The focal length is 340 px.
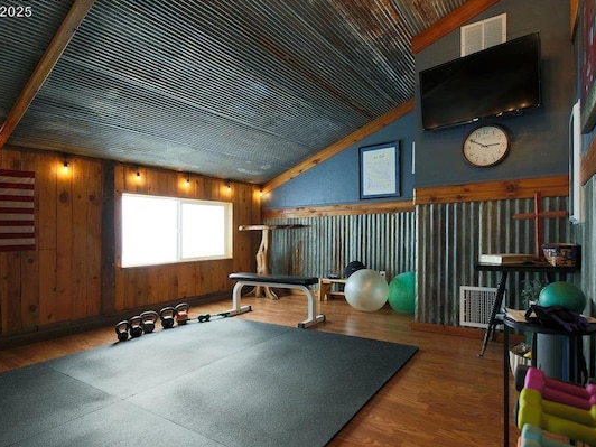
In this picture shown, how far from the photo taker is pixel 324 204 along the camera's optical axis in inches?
263

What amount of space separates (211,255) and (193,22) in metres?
4.23

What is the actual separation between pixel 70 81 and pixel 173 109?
1.17 m

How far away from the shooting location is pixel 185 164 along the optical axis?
558 cm

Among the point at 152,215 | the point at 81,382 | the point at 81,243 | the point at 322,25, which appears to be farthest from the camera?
the point at 152,215

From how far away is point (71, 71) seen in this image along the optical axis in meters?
3.11

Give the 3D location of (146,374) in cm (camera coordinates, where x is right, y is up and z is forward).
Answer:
(-131, -130, 289)

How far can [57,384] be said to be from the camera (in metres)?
2.68

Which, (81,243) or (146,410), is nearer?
(146,410)

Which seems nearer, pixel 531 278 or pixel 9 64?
pixel 9 64

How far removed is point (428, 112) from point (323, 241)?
3220 millimetres

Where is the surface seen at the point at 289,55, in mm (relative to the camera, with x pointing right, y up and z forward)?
(-104, 1940, 3945)

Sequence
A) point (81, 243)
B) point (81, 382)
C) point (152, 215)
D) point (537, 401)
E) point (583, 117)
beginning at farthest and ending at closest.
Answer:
point (152, 215), point (81, 243), point (81, 382), point (583, 117), point (537, 401)

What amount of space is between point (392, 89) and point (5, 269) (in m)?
5.61

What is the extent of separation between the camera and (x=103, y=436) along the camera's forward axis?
1998 mm

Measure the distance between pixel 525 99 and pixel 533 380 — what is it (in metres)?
3.34

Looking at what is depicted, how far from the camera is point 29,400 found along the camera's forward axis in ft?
7.92

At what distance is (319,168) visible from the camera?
6.71m

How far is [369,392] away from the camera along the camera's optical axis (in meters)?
2.62

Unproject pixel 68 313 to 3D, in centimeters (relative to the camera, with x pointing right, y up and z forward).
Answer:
(-295, -115, 428)

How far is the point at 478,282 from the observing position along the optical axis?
400cm

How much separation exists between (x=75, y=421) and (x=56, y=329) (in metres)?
2.51

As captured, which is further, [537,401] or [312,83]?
[312,83]
